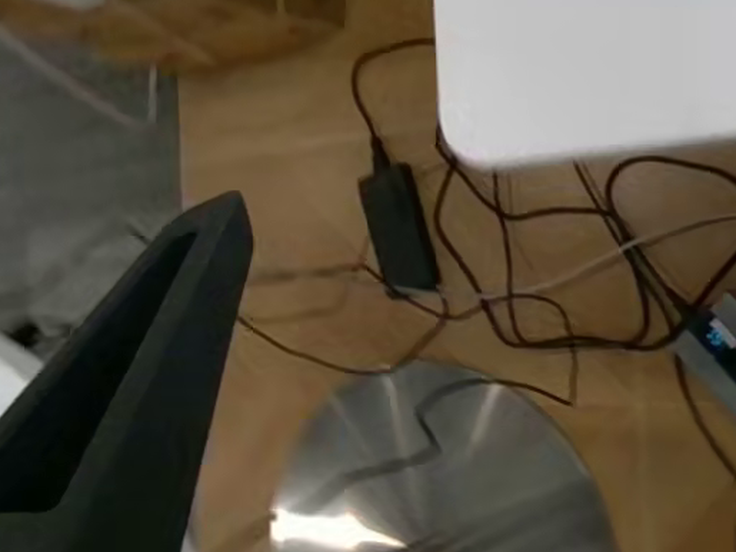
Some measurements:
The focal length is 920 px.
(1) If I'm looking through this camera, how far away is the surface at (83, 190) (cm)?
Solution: Around 190.8 centimetres.
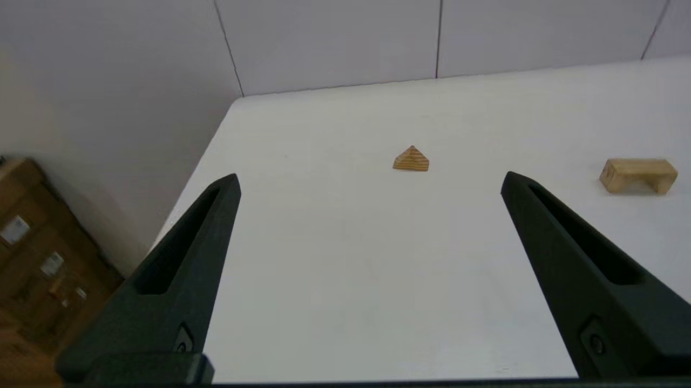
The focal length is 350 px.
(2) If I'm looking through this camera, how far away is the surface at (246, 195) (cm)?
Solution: Around 47.0 centimetres.
